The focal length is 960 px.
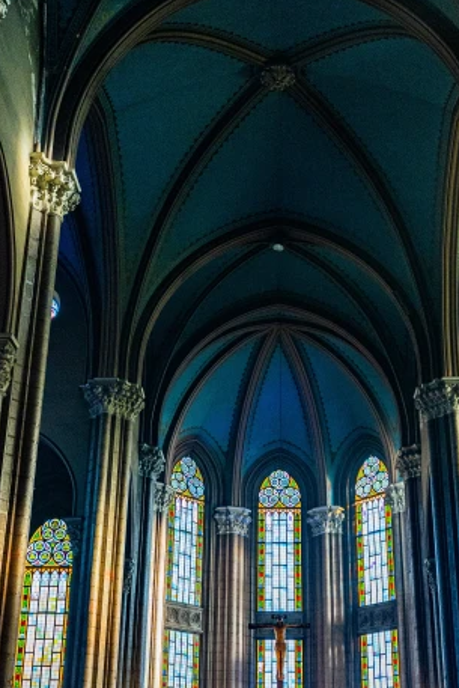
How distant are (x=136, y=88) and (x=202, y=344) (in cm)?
1030

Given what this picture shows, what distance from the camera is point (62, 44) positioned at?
60.4 feet

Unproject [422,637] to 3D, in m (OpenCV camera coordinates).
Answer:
(5.34, 8.13, 25.80)

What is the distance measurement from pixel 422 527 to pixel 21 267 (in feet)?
49.6

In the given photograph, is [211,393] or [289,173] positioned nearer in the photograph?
[289,173]

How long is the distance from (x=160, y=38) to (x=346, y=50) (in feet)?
14.7

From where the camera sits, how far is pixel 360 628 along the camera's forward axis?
3342cm

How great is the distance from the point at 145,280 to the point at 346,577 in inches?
598

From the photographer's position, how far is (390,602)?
107 ft

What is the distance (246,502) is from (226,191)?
14.3 meters

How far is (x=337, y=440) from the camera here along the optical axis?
36.6 meters

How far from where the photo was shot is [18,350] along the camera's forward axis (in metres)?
15.5

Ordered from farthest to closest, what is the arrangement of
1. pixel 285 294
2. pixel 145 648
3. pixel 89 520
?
pixel 285 294
pixel 145 648
pixel 89 520

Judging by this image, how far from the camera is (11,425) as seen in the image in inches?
589

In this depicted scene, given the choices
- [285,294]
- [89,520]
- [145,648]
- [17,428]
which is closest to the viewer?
[17,428]

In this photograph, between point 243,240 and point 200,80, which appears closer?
point 200,80

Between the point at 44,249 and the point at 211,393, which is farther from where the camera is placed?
the point at 211,393

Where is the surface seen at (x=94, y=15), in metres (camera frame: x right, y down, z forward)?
(-2.48, -6.03, 18.49)

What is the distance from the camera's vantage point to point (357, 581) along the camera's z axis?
113ft

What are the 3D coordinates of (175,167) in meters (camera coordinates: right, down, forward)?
(-1.37, -4.48, 25.16)

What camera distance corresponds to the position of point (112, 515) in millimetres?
22744

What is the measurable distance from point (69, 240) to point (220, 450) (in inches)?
558

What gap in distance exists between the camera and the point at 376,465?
117 feet
